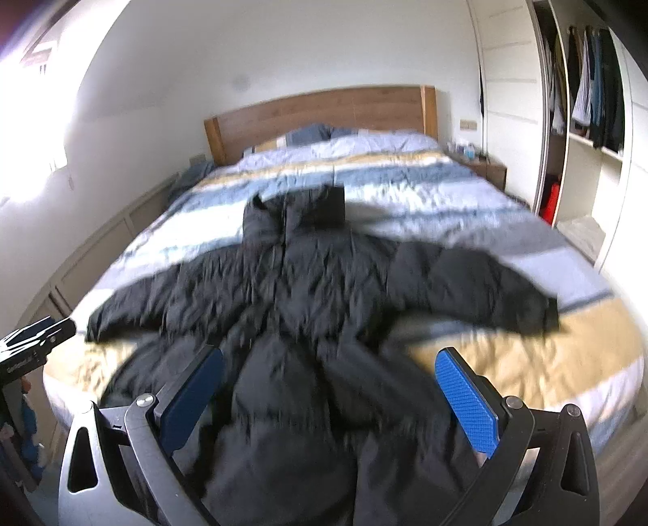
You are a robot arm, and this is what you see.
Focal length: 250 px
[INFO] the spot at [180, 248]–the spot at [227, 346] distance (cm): 58.3
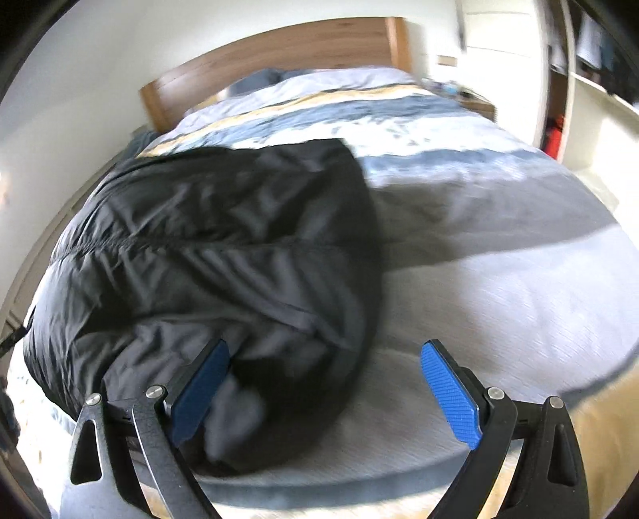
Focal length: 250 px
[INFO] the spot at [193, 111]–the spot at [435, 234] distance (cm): 165.7
